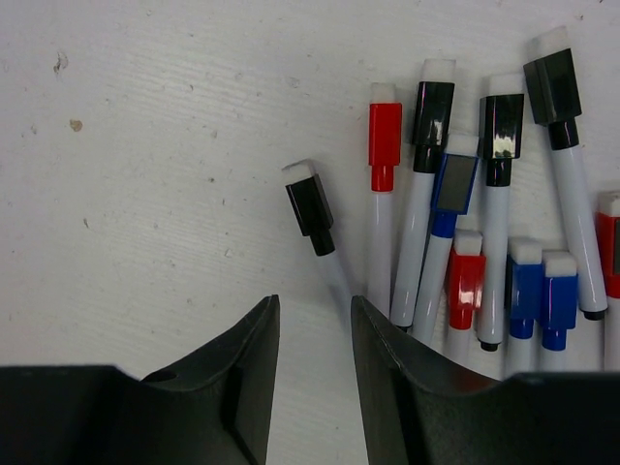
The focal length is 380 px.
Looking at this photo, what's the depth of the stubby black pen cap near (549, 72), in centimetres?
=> About 13.0 centimetres from the camera.
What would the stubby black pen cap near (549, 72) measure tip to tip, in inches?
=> close to 1.2 inches
